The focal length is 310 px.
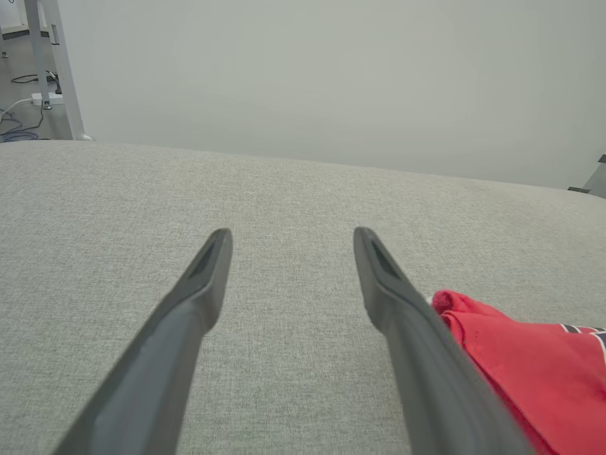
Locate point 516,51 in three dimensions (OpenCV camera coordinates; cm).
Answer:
(39.5, -32.5, 57.1)

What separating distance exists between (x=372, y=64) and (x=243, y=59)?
0.793ft

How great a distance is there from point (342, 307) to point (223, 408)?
106mm

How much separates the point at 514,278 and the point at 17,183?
49.8 cm

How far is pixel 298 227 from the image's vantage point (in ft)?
0.984

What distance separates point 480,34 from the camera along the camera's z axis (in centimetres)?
55.0

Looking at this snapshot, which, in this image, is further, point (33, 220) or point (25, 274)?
point (33, 220)

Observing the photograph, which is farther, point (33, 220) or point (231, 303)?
point (33, 220)

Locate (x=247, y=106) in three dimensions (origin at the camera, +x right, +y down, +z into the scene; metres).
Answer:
(-0.113, -0.246, 0.610)

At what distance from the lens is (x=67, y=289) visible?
7.96 inches

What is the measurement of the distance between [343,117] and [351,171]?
243mm

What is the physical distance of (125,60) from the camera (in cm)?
54.3

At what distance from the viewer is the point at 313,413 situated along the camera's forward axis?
0.586 ft

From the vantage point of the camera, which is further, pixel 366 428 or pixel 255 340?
pixel 255 340

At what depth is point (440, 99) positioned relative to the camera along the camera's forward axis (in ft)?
2.042

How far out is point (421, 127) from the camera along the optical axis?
65.6 centimetres

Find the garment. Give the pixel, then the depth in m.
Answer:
(540, 360), 0.195 m

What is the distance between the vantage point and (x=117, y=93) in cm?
57.8
